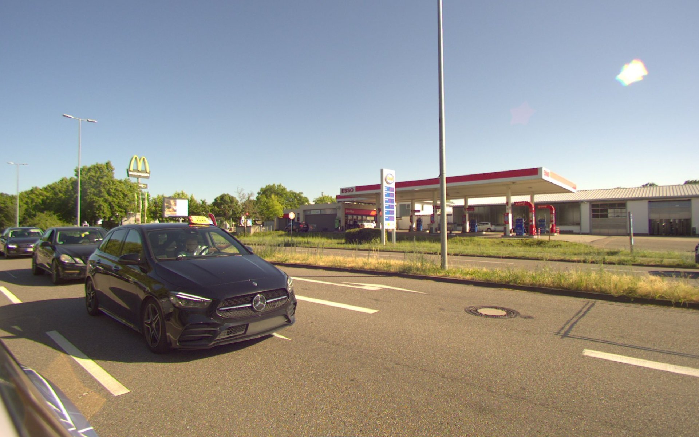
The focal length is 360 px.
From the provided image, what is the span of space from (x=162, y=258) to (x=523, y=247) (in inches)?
948

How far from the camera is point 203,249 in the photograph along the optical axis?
623 cm

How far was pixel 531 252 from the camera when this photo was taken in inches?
903

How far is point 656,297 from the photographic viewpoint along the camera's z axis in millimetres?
6444

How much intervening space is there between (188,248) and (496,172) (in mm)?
32050

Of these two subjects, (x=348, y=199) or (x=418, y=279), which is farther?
(x=348, y=199)

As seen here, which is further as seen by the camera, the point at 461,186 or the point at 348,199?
the point at 348,199

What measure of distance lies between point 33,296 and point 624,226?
186 ft

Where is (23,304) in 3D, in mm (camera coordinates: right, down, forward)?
(-6183, 1643, 6997)

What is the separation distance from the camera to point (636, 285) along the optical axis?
6.99 metres

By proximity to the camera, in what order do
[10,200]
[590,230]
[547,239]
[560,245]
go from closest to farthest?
[560,245], [547,239], [590,230], [10,200]

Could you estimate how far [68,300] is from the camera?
732cm

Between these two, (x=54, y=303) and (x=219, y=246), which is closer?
(x=219, y=246)

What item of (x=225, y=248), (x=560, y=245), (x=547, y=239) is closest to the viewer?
(x=225, y=248)

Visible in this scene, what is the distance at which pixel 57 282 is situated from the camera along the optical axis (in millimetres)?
9252

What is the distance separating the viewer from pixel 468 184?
3489 centimetres

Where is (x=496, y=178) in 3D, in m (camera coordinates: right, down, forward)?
(13.95, -3.43, 33.20)

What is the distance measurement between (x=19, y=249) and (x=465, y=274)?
19650mm

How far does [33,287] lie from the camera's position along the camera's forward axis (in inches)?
359

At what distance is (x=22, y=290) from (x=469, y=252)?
67.5 ft

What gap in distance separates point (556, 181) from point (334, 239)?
23072 mm

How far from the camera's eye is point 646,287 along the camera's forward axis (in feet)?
22.1

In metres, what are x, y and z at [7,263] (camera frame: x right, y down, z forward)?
(-14.65, 1.95, 15.78)
